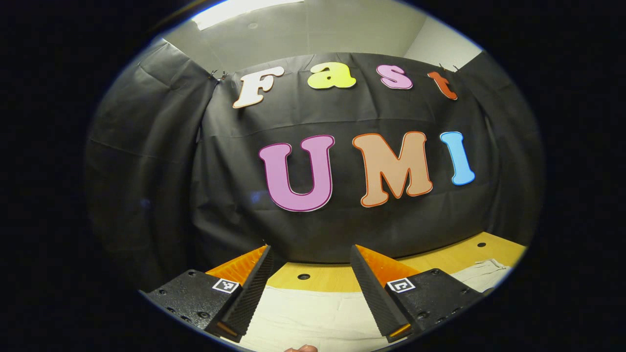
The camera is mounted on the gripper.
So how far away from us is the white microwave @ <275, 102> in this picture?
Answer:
No white microwave in view, so I can't say.
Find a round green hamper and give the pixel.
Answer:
There isn't a round green hamper in this view.
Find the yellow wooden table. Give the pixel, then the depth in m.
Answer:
<332, 276>, 0.518 meters
